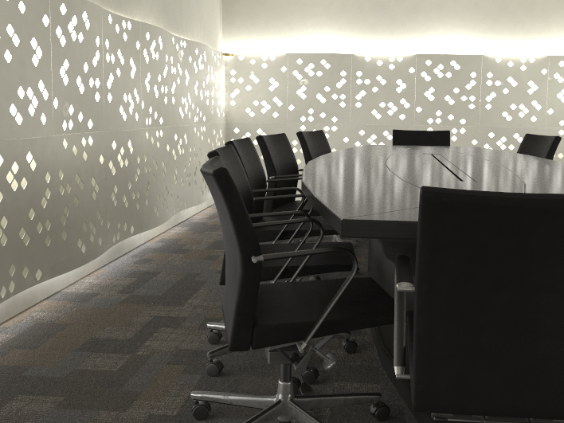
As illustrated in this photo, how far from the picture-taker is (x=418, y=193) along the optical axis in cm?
204

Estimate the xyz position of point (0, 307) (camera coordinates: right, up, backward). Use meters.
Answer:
(-1.15, -0.39, -2.97)

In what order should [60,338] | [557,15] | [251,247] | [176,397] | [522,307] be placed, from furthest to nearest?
[557,15] → [60,338] → [176,397] → [251,247] → [522,307]

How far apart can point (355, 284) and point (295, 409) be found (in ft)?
1.27

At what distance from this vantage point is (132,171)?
14.0 ft

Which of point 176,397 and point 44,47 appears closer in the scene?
point 176,397

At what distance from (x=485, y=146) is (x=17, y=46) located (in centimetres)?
474

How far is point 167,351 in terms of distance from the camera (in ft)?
8.66

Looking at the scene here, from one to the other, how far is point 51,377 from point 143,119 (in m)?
2.36

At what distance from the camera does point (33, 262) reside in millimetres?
3133

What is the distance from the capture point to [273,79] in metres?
6.76

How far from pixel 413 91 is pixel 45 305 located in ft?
13.9

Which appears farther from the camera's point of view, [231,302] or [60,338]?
[60,338]

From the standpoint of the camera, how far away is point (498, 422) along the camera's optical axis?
4.83 feet

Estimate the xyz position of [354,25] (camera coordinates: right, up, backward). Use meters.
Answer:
(0.69, 1.76, -6.59)

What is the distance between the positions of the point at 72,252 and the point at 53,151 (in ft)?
1.69

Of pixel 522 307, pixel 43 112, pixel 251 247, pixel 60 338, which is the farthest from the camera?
pixel 43 112

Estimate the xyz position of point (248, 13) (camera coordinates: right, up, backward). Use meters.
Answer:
(-0.32, 1.89, -6.71)

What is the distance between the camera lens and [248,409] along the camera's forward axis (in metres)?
2.14

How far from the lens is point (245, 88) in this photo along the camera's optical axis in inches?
263

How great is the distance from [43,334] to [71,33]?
143 cm

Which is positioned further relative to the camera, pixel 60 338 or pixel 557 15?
pixel 557 15

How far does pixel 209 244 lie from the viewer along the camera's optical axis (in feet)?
15.3
